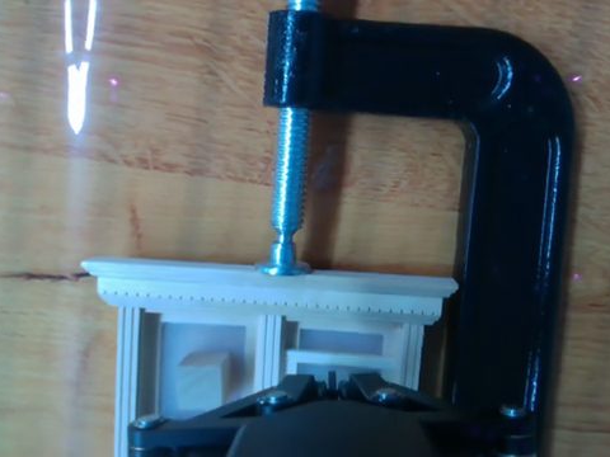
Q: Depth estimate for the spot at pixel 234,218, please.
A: 27.0 cm.
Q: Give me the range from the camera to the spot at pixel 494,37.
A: 23.6 cm.
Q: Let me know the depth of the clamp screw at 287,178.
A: 24.4 cm.
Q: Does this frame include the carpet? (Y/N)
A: N.
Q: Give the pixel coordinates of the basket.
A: Can't see any basket.
